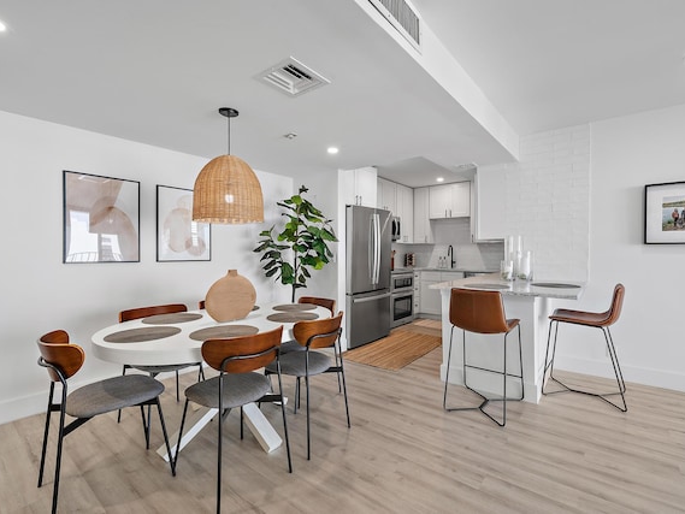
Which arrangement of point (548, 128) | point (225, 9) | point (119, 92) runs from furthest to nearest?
point (548, 128)
point (119, 92)
point (225, 9)

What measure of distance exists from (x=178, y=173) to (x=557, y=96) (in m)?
3.65

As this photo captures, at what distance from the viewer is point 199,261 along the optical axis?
381 cm

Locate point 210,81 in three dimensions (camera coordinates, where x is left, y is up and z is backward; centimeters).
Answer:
(82, 110, -215)

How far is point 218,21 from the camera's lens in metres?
1.59

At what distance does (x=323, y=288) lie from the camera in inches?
179

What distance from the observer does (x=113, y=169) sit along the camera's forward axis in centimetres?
318

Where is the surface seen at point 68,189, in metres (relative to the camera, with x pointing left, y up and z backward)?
(2.28, 0.56, -2.91)

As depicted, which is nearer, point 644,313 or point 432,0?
point 432,0

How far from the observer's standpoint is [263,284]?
4497mm

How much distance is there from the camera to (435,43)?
1.97 m

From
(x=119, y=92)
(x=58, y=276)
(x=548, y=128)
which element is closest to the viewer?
(x=119, y=92)

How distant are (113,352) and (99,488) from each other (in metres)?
0.76

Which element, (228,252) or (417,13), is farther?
(228,252)

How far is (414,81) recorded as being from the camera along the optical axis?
1.99m

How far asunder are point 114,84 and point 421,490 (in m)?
3.02

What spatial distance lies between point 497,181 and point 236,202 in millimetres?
3147

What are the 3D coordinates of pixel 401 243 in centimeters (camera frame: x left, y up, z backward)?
(-118, 26, -665)

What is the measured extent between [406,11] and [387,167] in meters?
3.38

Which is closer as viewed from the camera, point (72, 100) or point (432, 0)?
point (432, 0)

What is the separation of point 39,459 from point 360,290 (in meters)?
3.26

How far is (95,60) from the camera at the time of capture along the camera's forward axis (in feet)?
6.40

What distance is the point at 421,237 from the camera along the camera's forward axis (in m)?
6.50
